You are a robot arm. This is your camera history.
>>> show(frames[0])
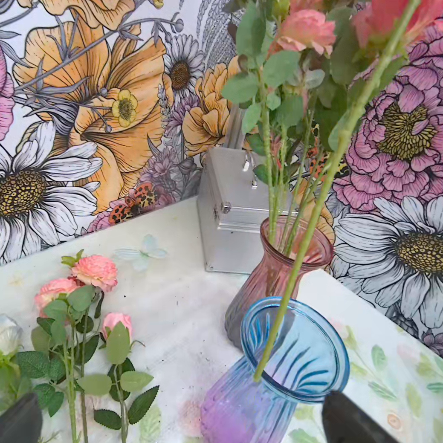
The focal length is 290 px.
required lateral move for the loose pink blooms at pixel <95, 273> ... left
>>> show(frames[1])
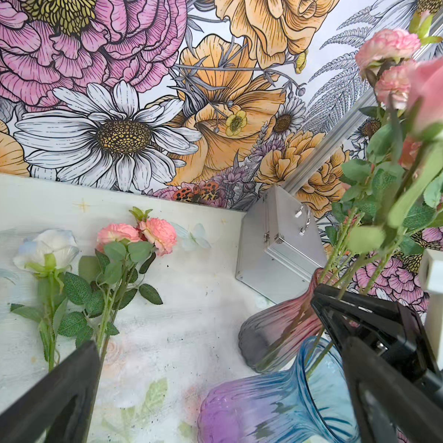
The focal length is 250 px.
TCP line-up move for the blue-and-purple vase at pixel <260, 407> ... right: 1.7 inches and down: 9.5 inches
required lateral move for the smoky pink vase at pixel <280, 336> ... right
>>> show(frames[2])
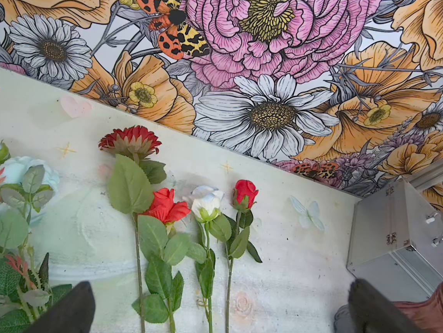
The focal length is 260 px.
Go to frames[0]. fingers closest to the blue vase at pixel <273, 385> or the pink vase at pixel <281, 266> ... the blue vase
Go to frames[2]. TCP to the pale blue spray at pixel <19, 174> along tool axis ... 8.4 inches
